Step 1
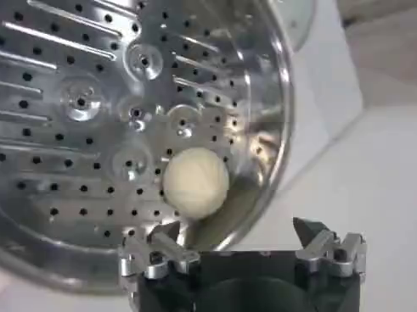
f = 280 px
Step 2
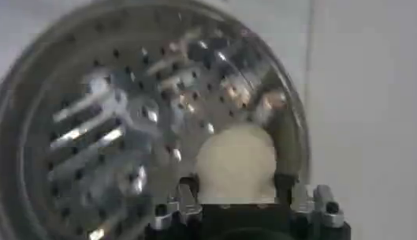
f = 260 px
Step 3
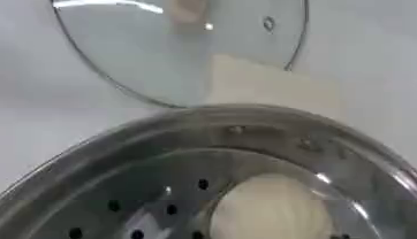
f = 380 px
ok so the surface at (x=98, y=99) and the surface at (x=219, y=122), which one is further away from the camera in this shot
The surface at (x=98, y=99)
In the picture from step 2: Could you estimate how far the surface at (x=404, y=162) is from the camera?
37.6 centimetres
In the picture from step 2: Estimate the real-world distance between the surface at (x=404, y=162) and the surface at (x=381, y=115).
9.1 centimetres
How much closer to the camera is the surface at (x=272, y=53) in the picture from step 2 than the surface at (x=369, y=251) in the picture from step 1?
11.2 centimetres
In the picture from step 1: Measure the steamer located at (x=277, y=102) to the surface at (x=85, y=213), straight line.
23.1 centimetres
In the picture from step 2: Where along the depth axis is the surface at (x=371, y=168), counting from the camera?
42.6 centimetres
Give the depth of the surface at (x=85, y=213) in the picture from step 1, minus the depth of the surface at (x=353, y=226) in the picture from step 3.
5.2 centimetres
